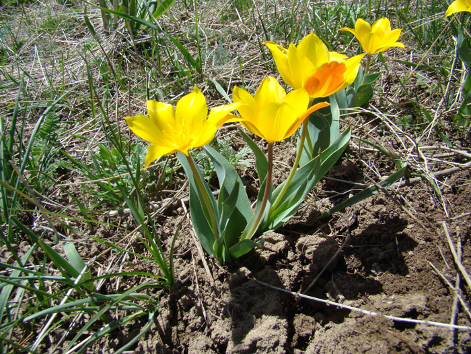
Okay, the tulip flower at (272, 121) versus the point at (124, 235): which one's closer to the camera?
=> The tulip flower at (272, 121).
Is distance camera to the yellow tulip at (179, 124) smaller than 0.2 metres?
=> No.
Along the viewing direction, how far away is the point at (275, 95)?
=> Around 0.294 metres.
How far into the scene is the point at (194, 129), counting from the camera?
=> Around 0.288 metres.
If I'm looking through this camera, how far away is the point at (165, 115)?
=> Around 0.288 metres.
